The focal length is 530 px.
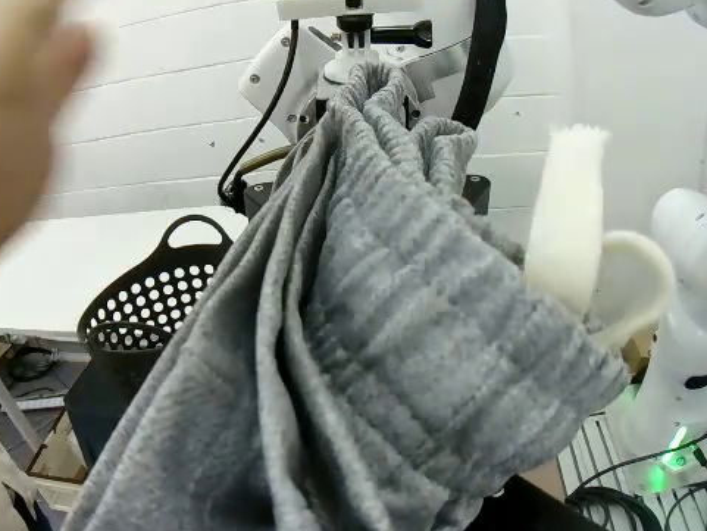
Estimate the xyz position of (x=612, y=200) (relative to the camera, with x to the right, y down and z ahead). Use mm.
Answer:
(912, -219, 1710)

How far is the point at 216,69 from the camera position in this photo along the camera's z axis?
1.597m

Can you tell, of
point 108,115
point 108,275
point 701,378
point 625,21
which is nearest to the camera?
point 701,378

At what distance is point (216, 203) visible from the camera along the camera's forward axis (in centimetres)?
180.0

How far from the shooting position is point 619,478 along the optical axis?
2.350ft

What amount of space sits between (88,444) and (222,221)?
0.708 metres

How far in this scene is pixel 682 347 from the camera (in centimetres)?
63.6

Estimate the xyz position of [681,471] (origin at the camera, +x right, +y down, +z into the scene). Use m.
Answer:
(0.522, 0.323, 0.683)

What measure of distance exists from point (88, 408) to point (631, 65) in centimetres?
189.9

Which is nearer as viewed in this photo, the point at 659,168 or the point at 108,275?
the point at 108,275

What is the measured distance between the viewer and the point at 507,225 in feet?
5.927

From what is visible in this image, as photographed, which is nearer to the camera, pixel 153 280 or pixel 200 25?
pixel 153 280

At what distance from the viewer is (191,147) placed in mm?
1710

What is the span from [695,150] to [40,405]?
2791mm

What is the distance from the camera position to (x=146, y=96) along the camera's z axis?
5.374 ft

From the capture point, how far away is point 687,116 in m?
1.550

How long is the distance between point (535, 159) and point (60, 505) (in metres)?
1.973

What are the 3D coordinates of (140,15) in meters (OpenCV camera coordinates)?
(-0.690, -0.826, 1.518)

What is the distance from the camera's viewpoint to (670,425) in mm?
680

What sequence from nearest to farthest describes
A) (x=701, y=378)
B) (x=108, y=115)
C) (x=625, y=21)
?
(x=701, y=378)
(x=625, y=21)
(x=108, y=115)

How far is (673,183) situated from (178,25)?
5.863 ft

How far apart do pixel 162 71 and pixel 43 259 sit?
2.486ft

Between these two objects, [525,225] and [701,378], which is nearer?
[701,378]
